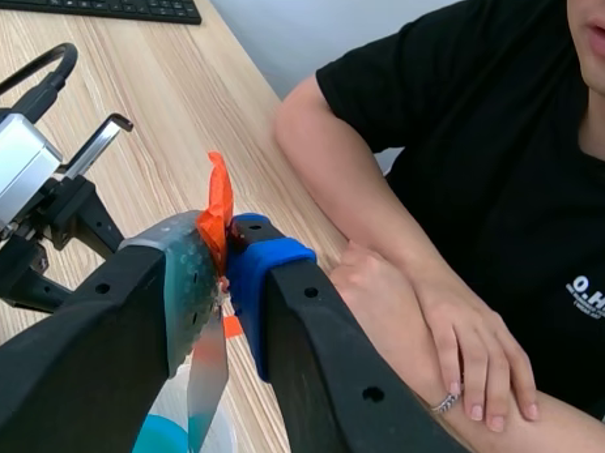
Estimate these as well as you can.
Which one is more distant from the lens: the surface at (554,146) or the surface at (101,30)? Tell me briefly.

The surface at (101,30), by depth.

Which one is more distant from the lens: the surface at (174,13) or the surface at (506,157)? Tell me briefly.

The surface at (174,13), by depth.

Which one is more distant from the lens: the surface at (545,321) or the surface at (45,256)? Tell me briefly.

The surface at (545,321), by depth.

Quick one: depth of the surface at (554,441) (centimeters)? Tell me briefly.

Around 43 centimetres.

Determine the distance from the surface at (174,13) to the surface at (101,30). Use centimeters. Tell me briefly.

Roughly 12 centimetres.

